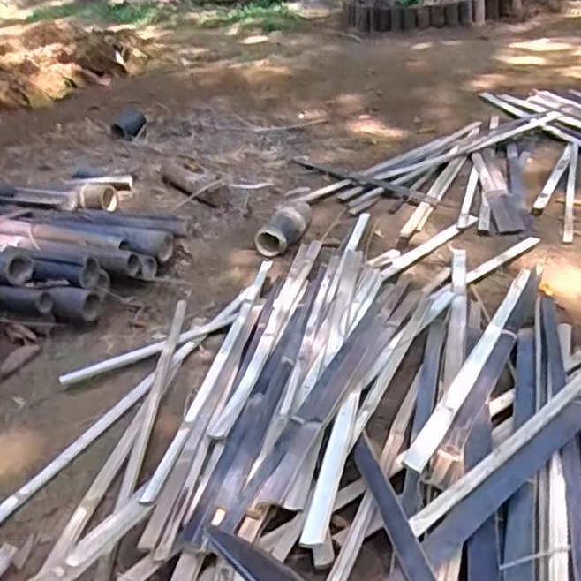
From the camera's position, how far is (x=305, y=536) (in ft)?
2.805

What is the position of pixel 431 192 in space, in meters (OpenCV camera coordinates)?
(0.457, -0.320, 2.109)

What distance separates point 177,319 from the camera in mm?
1522

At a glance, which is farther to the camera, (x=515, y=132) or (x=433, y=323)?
(x=515, y=132)

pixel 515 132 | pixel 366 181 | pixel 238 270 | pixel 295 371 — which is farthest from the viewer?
pixel 515 132

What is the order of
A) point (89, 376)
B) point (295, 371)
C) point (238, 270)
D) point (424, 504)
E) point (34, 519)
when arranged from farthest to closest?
point (238, 270) → point (89, 376) → point (295, 371) → point (34, 519) → point (424, 504)

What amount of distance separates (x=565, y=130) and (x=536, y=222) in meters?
0.844

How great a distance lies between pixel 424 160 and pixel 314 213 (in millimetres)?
571

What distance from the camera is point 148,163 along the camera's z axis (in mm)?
2709

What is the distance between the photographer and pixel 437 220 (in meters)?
1.908

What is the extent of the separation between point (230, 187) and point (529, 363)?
54.31 inches

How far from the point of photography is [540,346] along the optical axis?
124.6 cm

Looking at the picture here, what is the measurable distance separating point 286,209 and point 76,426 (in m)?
0.945

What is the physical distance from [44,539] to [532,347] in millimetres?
935

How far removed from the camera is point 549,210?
1905 millimetres

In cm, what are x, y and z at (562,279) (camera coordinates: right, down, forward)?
(66.2, -2.7, 158.0)

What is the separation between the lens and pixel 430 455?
3.188 feet

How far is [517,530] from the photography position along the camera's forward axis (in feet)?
2.866

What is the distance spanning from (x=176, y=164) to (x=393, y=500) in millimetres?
1993

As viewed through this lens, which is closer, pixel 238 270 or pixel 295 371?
pixel 295 371

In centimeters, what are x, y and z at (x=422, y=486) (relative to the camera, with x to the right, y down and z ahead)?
(19.3, 28.7, 95.2)

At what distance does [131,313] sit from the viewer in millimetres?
1646

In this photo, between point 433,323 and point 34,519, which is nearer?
point 34,519
